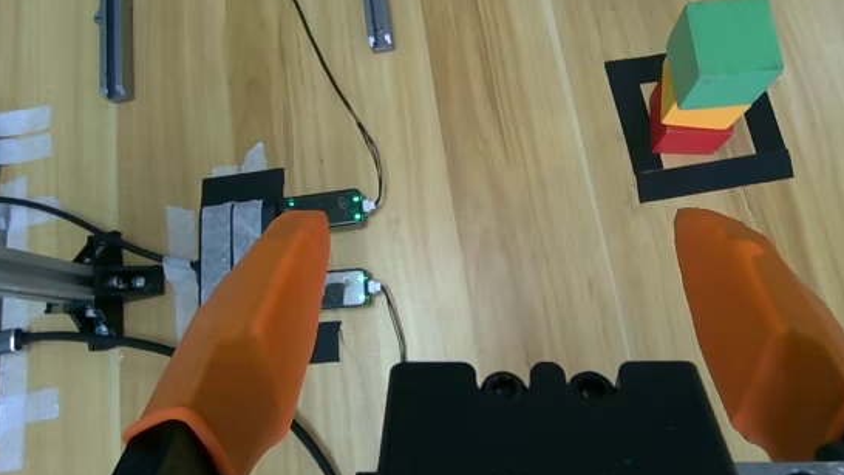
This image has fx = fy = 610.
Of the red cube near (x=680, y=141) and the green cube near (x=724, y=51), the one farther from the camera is the red cube.
